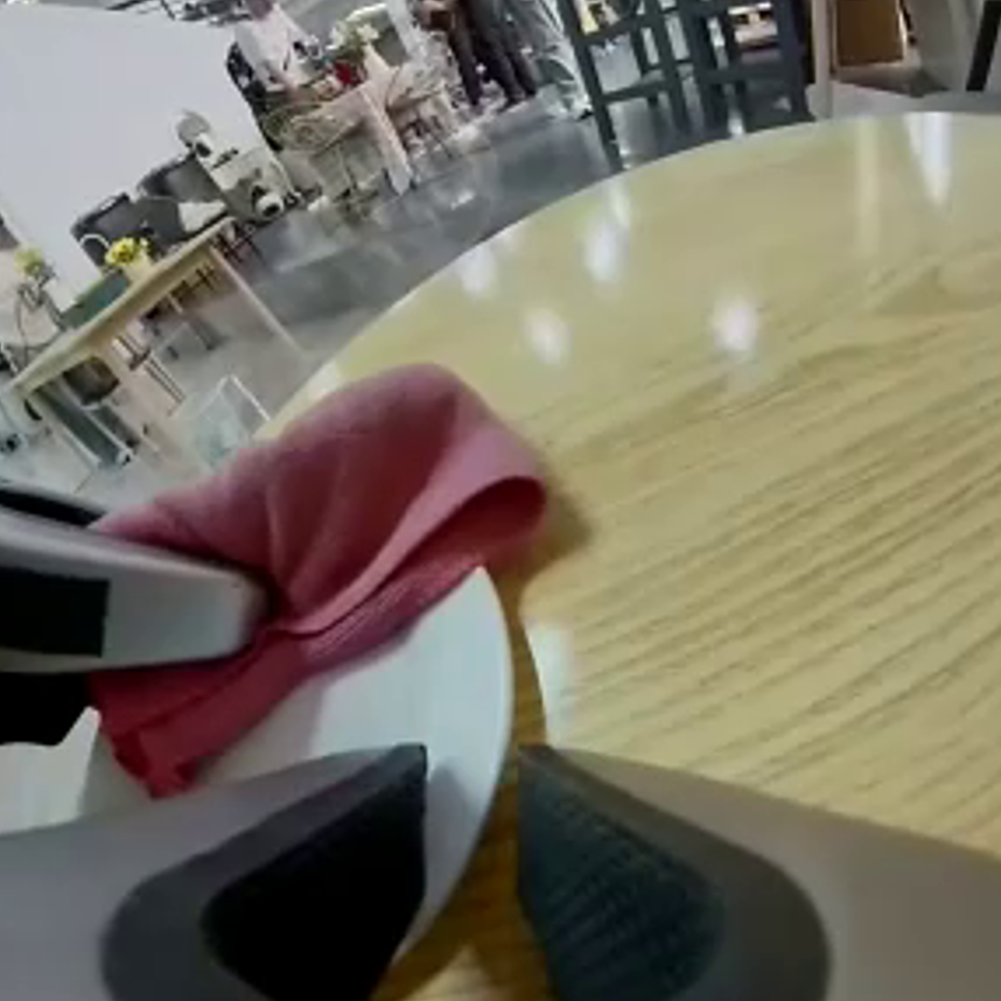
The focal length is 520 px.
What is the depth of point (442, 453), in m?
0.159
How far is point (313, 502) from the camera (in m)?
0.152
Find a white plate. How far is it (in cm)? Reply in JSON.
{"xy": [442, 687], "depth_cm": 12.4}
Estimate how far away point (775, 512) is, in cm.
12.1
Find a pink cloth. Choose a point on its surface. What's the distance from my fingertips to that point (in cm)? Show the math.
Where the fingertips would meet: pixel (437, 727), depth ~ 10.7 cm
Pink cloth: pixel (397, 488), depth ~ 15.7 cm
Ahead = object depth - fingertip depth = 15.7 - 10.7 = 5.0 cm
Right of the fingertips ~ -1.5 cm
Down from the fingertips ~ -5.1 cm
Total distance = sqrt(ahead**2 + right**2 + down**2) = sqrt(5.0**2 + (-1.5)**2 + (-5.1)**2) = 7.3 cm
